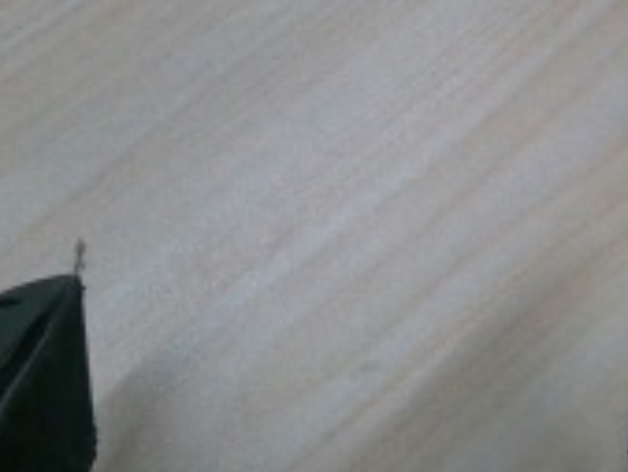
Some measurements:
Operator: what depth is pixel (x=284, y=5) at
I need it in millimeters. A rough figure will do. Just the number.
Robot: 143
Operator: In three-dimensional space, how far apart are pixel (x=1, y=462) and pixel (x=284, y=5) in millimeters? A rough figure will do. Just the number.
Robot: 98
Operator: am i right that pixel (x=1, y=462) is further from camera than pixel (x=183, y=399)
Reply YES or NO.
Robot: NO
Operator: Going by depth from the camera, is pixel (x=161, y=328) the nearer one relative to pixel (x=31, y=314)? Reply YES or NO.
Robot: NO
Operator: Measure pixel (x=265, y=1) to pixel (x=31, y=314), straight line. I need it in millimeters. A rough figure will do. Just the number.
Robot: 82
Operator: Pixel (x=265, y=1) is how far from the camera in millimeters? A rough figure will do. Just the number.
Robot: 143
